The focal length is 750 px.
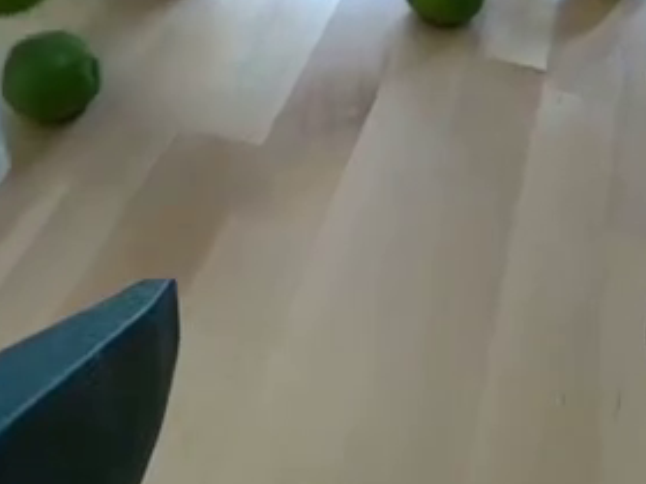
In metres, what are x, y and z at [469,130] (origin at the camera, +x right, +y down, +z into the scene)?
(0.084, -0.065, 0.424)

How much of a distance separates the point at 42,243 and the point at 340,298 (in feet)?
0.481

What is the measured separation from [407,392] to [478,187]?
0.126 meters

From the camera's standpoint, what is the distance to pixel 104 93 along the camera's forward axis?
1.414 feet

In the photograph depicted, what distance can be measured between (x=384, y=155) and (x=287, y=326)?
0.387 feet

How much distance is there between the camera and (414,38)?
1.547 feet

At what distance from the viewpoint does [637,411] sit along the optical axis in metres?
0.325

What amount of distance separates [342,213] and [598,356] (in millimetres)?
141

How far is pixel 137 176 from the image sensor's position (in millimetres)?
395

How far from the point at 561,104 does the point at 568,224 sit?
0.302ft

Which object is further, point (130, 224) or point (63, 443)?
point (130, 224)

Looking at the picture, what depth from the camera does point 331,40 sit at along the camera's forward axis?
46.7 cm

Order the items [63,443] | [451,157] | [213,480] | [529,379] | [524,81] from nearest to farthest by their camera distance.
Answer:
[63,443]
[213,480]
[529,379]
[451,157]
[524,81]

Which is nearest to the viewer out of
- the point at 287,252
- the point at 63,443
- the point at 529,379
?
the point at 63,443

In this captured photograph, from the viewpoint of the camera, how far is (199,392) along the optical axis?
324 mm

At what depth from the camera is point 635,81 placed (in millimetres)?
455

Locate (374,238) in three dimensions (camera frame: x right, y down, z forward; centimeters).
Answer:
(2.6, -0.2, 37.6)

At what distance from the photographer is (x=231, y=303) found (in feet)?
1.149

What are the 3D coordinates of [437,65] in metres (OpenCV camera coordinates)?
(0.071, -0.110, 0.457)

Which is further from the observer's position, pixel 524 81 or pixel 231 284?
pixel 524 81

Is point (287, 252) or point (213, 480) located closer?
point (213, 480)

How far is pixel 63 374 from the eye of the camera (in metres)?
0.075
